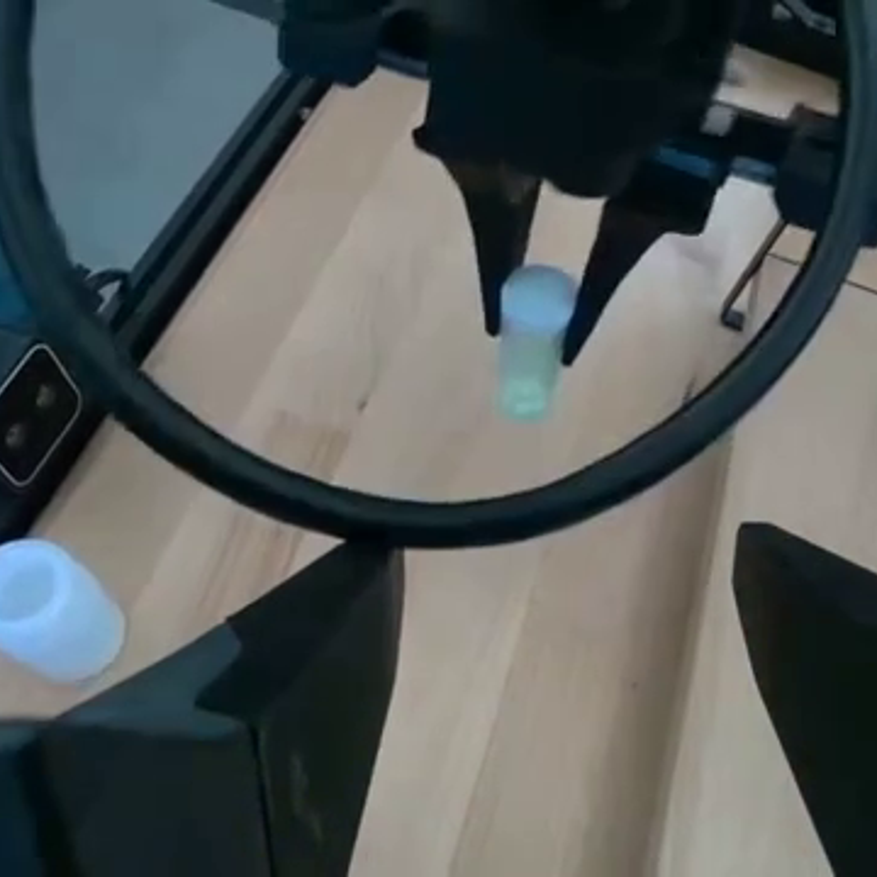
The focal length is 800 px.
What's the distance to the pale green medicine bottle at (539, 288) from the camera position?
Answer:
~264 mm
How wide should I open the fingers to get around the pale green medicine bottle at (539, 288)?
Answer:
~22 mm
